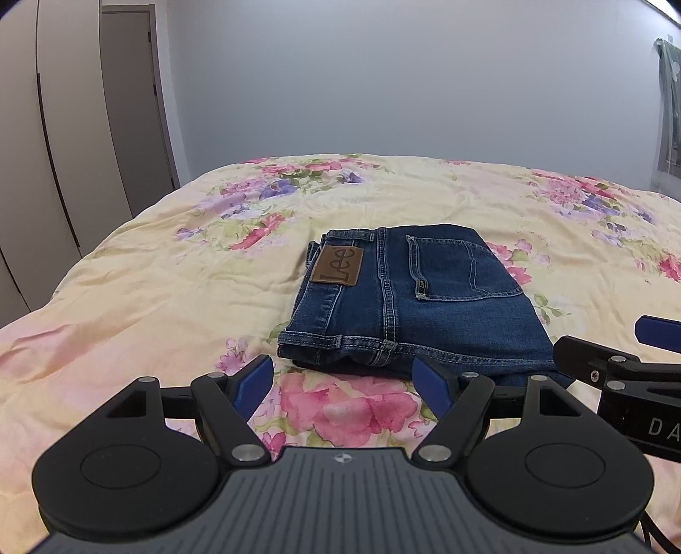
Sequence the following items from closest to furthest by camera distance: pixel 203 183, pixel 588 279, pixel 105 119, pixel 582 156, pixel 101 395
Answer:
pixel 101 395 < pixel 588 279 < pixel 203 183 < pixel 105 119 < pixel 582 156

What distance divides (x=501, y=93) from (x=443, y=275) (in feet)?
6.03

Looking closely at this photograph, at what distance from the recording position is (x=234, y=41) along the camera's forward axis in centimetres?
182.3

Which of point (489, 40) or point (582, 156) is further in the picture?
point (582, 156)

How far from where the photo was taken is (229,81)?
203.5 cm

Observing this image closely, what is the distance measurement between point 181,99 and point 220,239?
103.26 inches

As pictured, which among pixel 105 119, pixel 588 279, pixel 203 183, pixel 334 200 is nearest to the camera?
pixel 588 279

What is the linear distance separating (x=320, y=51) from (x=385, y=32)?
46.6 centimetres

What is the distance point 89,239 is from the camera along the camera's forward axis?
4.304 ft

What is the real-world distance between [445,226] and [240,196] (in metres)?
0.48

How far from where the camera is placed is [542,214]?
1.776 feet

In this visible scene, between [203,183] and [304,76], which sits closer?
[203,183]

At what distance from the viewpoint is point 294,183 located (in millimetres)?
764

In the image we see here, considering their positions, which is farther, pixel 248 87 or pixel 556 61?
pixel 248 87

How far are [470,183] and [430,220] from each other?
0.913 ft

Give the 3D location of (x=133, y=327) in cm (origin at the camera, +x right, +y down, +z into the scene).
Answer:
(-25.8, 5.4, 32.9)

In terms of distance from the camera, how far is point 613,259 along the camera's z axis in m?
0.40

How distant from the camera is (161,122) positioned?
2191mm

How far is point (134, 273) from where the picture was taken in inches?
17.09

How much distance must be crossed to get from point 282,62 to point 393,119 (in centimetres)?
92.2

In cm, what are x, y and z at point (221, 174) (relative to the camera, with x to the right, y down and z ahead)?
(-36.0, -32.6, 86.5)

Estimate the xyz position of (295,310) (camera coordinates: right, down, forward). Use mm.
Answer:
(-50, 28, 332)

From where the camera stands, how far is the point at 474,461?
0.180ft
